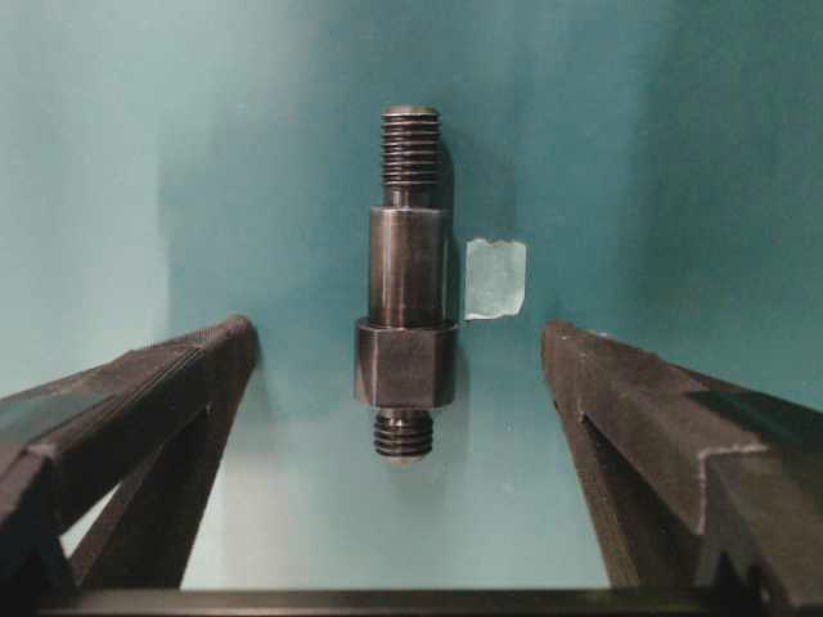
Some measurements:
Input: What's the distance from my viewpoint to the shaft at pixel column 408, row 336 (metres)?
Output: 0.151 m
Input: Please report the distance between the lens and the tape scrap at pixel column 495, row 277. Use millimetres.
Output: 164 mm
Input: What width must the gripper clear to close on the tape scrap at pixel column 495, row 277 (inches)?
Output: 0.5 in
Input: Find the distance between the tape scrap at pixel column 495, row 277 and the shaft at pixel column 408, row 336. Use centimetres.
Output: 2.5 cm
